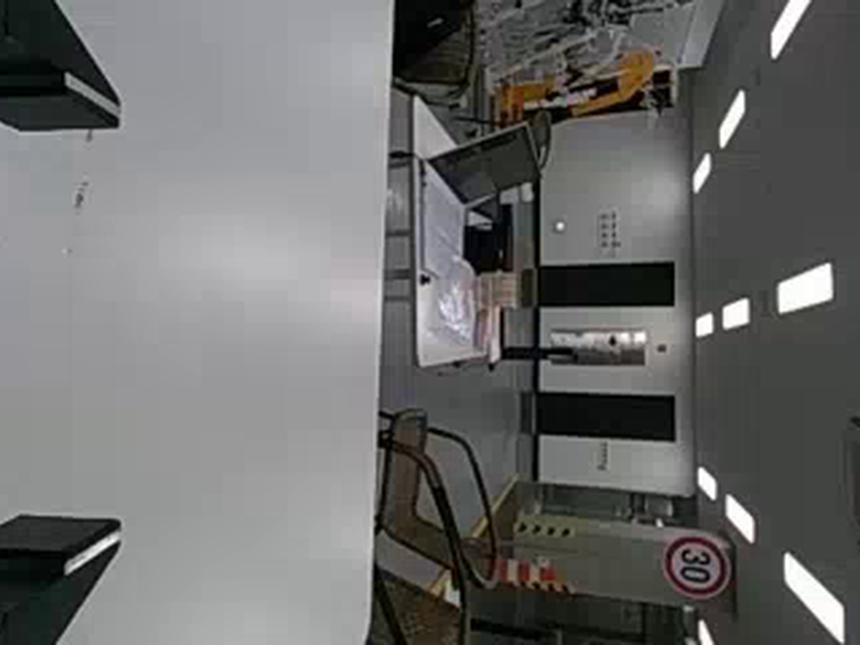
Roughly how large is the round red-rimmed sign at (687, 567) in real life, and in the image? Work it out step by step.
Actual size ≈ 43.9 cm
Endpoints: (665, 567), (729, 567)
Size in the image = 729 − 665 = 64 px
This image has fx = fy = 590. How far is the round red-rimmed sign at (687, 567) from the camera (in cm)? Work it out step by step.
Distance = focal length × actual size / size in the image = 590 × 43.9 / 64 = 404.7 cm
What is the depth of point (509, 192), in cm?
168.6
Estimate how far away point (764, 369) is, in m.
5.699
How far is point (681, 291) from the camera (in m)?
8.482
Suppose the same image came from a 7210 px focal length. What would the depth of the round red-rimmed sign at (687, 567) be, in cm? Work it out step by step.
Distance = focal length × actual size / size in the image = 7210 × 43.9 / 64 = 4945.6 cm
